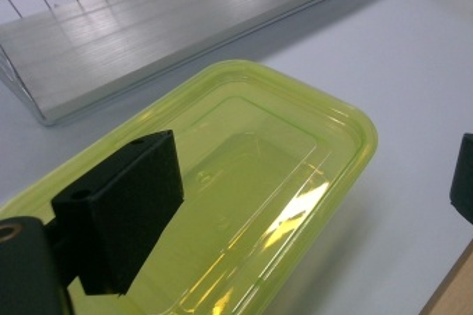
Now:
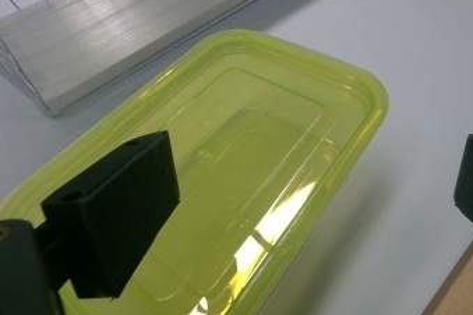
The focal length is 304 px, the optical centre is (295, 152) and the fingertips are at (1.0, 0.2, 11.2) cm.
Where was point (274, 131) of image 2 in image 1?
[269, 158]
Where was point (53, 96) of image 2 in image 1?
[51, 106]
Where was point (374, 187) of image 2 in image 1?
[358, 220]
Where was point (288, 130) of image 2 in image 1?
[282, 157]
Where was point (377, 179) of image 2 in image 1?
[361, 212]
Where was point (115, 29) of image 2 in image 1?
[118, 46]
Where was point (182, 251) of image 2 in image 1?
[171, 270]
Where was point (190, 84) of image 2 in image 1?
[189, 105]
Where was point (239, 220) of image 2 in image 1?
[231, 243]
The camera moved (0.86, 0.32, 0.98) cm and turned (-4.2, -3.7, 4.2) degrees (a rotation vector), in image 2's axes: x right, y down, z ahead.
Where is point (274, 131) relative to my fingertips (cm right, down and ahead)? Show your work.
Match in image 1: (269, 158)
Lens distortion: small
Corrected for the turn = (269, 158) rotated by (4.2, 3.7, -4.2) degrees = (288, 137)
Shift in x = 288 - 274 = 14 px
Pixels from centre = 288 - 295 = -7 px
Depth = (focal length × move right - pixels from centre × move ahead) / shift = (304 × 0.86 - (-7) × 0.98) / 14 = (261.44 - (-6.86)) / 14 = 268.3 / 14 = 19.2 cm
Right of the camera = (x - centre x) × depth / focal length = (274 - 295) × 19.2 / 304 = -1.3 cm
Down from the camera = (y - centre y) × depth / focal length = (131 - 152) × 19.2 / 304 = -1.3 cm
From the fingertips = (right, down, depth) - fingertips = (-1.3, -1.3, 19.2) - (1.0, 0.2, 11.2) = (-2.3, -1.5, 8.0) cm
If I closed now, would that point be between the fingertips? no
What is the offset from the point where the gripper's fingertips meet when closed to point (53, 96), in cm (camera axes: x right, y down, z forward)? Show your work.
Match in image 1: (51, 106)
Lens distortion: small
Corrected for the turn = (51, 106) rotated by (4.2, 3.7, -4.2) degrees = (76, 102)
Shift in x = 76 - 53 = 23 px
Pixels from centre = 76 - 295 = -219 px
Depth = (focal length × move right - pixels from centre × move ahead) / shift = (304 × 0.86 - (-219) × 0.98) / 23 = (261.44 - (-214.62)) / 23 = 476.06 / 23 = 20.7 cm
Right of the camera ≈ -16.7 cm
Down from the camera ≈ -3.8 cm
From the fingertips = (right, down, depth) - fingertips = (-16.7, -3.8, 20.7) - (1.0, 0.2, 11.2) = (-17.7, -4.0, 9.5) cm
If I closed now, would that point be between the fingertips? no
